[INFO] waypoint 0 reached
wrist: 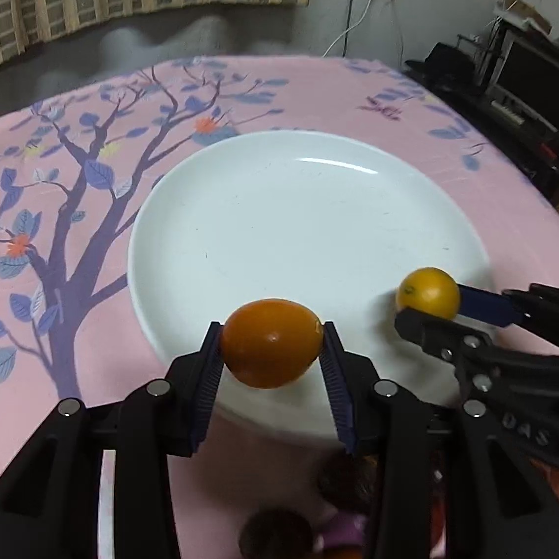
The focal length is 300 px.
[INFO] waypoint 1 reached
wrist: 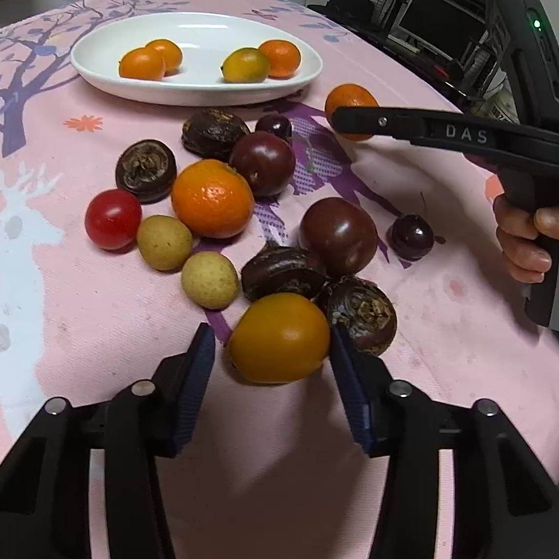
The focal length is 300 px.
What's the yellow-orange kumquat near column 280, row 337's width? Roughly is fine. 40 mm
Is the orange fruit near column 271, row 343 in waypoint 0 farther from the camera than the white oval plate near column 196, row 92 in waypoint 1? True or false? False
